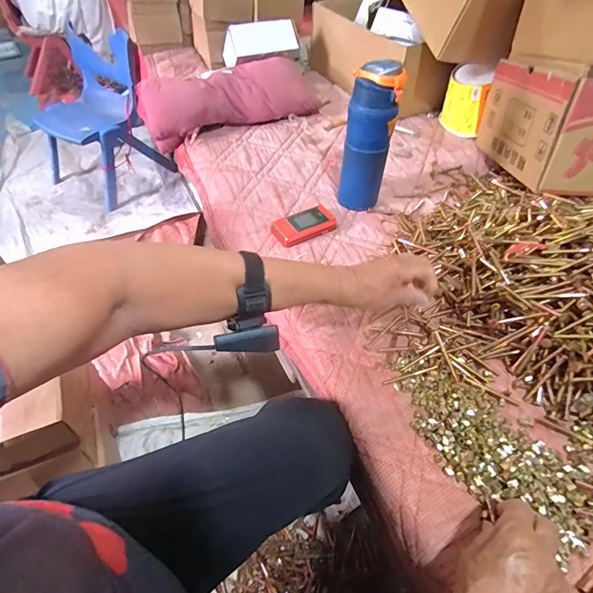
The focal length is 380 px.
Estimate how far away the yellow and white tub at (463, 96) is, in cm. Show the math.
Edges: (475, 63), (455, 135)
Actual size ~ 16.8 cm
Apparent size = sqrt((475 - 455)**2 + (135 - 63)**2) = 75 px
Depth = focal length * actual size / apparent size = 380 * 16.8 / 75 = 85.1 cm
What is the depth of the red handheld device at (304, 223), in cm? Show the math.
Edges: (275, 237), (332, 214)
Actual size ~ 10.4 cm
Apparent size = sqrt((332 - 275)**2 + (237 - 214)**2) = 61 px
Depth = focal length * actual size / apparent size = 380 * 10.4 / 61 = 64.8 cm
